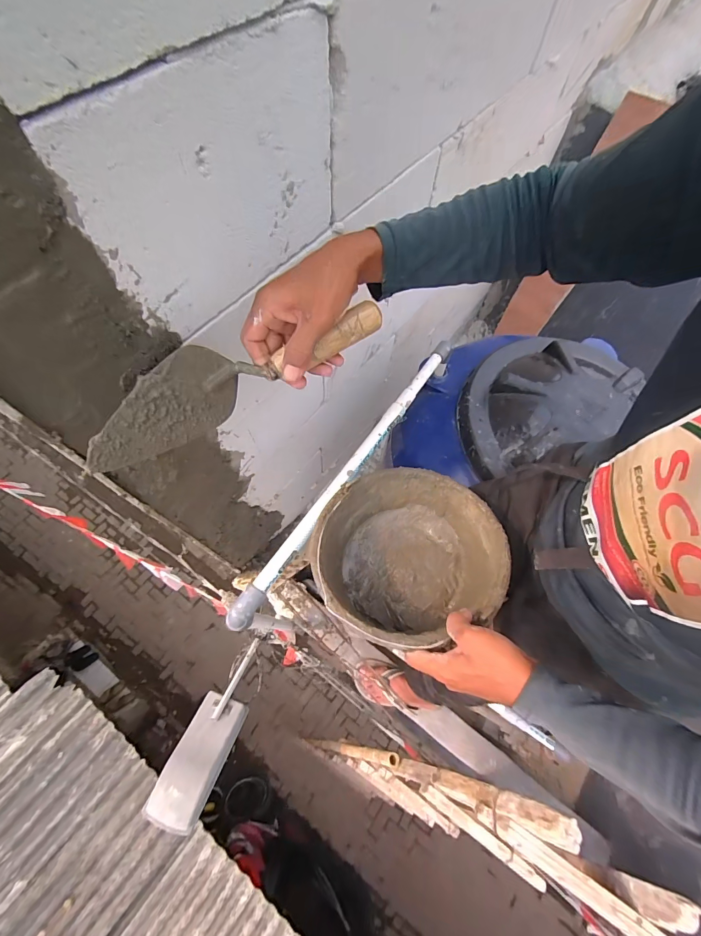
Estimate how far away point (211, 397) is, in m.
0.34
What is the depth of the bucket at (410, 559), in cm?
52.2
